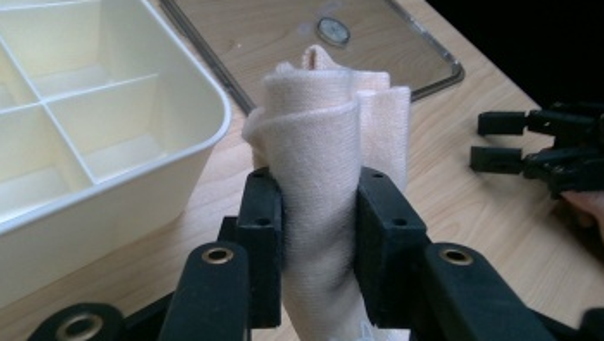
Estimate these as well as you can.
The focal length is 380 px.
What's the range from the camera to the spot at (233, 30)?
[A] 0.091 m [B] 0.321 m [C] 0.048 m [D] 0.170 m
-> B
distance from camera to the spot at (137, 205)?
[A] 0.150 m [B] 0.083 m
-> A
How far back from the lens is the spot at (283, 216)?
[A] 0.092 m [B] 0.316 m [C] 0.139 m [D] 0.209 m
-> A
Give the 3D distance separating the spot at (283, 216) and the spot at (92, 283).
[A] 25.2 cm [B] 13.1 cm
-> B
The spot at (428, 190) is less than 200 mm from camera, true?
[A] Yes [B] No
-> B
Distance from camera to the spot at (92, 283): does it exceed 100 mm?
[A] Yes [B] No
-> A
